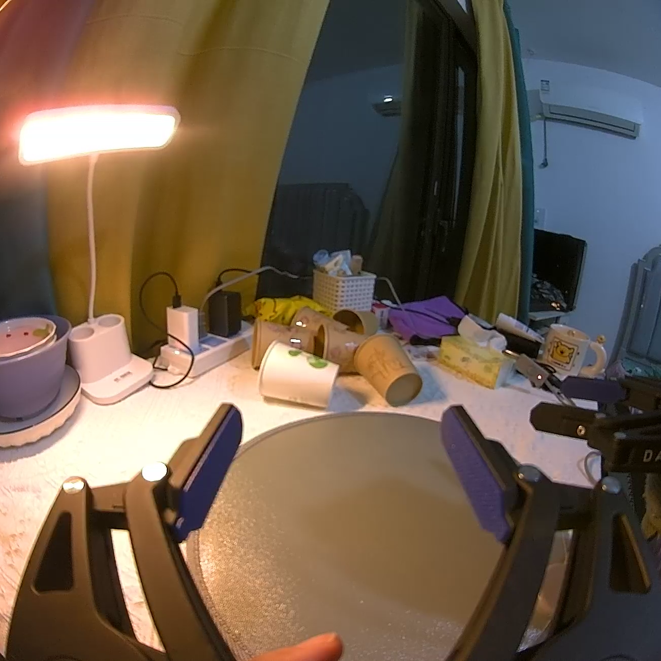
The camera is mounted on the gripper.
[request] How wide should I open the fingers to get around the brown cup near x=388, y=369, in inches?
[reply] Somewhere near 2.4 inches.
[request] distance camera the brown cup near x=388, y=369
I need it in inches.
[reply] Roughly 14.6 inches from the viewpoint.
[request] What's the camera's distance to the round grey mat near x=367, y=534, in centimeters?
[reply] It's about 19.2 centimeters away.
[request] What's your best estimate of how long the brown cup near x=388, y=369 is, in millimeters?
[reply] close to 102 millimeters
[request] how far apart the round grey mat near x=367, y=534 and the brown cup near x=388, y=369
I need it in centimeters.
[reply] I'd say 21.0 centimeters.
